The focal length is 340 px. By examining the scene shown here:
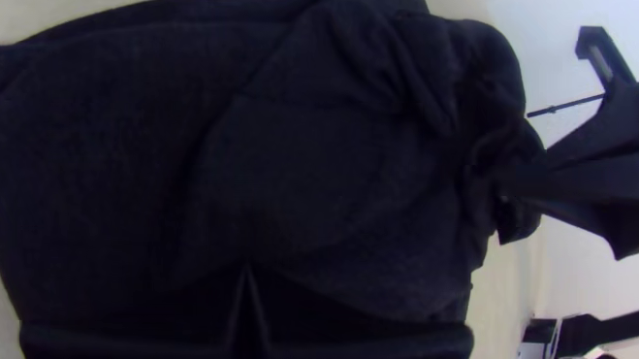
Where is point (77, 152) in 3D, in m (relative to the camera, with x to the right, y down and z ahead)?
(-0.072, -0.009, 0.081)

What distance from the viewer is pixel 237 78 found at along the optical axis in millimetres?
123

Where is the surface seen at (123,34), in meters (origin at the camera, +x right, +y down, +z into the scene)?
(-0.066, -0.052, 0.095)

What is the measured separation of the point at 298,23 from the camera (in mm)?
139

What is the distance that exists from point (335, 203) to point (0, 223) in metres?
0.13

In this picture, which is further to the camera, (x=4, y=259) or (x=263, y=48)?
(x=263, y=48)

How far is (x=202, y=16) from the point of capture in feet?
0.40

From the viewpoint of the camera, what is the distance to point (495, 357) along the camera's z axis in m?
0.33

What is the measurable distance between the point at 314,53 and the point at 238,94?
0.139 feet

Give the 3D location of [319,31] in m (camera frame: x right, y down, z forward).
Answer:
(0.002, -0.068, 0.144)

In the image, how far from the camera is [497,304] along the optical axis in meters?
0.33

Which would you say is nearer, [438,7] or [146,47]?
[146,47]

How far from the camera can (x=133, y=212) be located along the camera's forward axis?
0.09 m

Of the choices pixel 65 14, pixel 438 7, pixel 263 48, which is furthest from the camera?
pixel 438 7

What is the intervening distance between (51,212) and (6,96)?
4.1 cm

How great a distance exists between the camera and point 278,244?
0.400ft

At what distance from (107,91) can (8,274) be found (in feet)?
0.22

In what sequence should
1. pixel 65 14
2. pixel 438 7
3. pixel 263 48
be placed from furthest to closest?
pixel 438 7, pixel 263 48, pixel 65 14

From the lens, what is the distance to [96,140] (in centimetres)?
8.6

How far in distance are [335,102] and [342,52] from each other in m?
0.03

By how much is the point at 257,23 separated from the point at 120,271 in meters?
0.11

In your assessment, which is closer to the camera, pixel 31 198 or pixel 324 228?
pixel 31 198

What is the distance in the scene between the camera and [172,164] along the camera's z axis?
10.2cm
